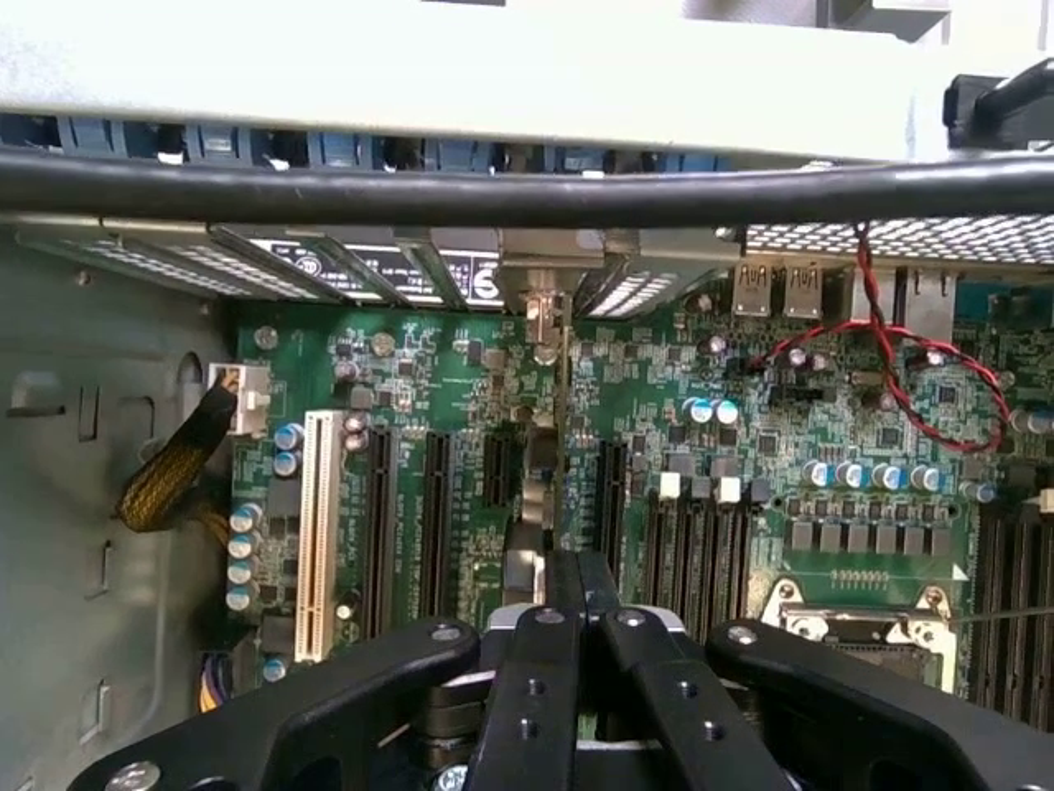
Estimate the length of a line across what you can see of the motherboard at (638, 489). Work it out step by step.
Real span ~ 27.4 cm
Endpoints: (235, 481), (997, 497)
Span in pixels = sqrt((997 - 235)**2 + (497 - 481)**2) = 762 px
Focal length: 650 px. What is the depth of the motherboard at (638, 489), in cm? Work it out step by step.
Depth = focal length * real span / span in pixels = 650 * 27.4 / 762 = 23.4 cm
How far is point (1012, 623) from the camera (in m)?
0.24
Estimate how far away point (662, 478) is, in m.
0.22
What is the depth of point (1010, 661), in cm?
23.8
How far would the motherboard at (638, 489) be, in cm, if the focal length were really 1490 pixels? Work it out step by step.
Depth = focal length * real span / span in pixels = 1490 * 27.4 / 762 = 53.6 cm
